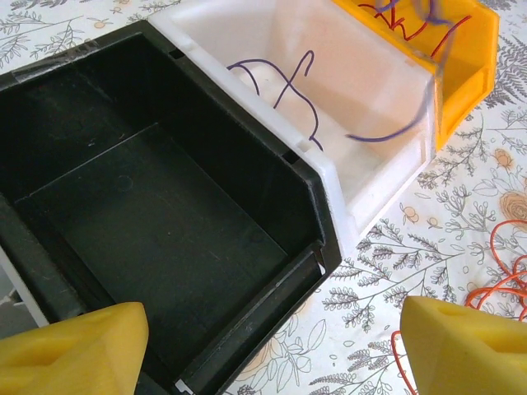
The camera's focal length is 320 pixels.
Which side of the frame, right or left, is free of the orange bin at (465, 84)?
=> left
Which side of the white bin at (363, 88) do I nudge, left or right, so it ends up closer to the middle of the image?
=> right
